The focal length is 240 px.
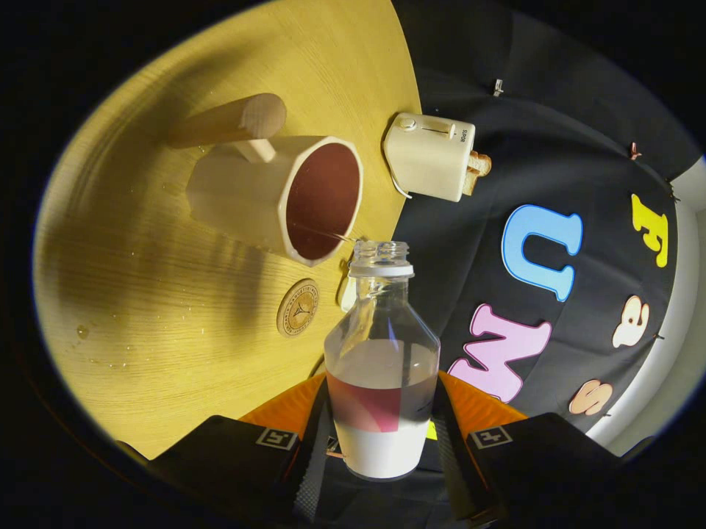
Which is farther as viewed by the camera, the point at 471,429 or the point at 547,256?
the point at 547,256

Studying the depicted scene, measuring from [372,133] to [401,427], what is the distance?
44.0 centimetres

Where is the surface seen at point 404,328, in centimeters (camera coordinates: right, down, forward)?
(2.2, 3.2, 10.1)

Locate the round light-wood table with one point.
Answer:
(145, 294)

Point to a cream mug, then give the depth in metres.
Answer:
(277, 195), 0.087 metres

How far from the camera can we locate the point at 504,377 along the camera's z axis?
0.589 m

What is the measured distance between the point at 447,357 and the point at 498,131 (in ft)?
3.197

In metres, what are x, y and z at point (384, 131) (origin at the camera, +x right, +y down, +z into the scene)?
(0.049, -0.293, 0.395)

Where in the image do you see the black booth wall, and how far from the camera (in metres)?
(557,147), 0.581 metres

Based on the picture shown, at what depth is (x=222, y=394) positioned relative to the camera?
0.182 m

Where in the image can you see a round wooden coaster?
(298, 307)

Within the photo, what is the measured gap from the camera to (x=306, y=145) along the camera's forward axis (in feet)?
0.300

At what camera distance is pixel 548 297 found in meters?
0.571

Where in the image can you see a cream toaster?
(429, 156)

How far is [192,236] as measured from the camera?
0.146 m

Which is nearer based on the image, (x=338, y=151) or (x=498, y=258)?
(x=338, y=151)

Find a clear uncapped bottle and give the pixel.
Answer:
(382, 345)

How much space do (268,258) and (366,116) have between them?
0.974ft

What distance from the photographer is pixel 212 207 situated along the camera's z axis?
116 millimetres

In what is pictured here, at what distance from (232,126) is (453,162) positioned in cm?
39.2

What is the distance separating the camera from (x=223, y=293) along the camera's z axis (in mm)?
183

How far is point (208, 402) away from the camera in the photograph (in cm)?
16.3

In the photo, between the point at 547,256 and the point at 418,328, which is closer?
the point at 418,328
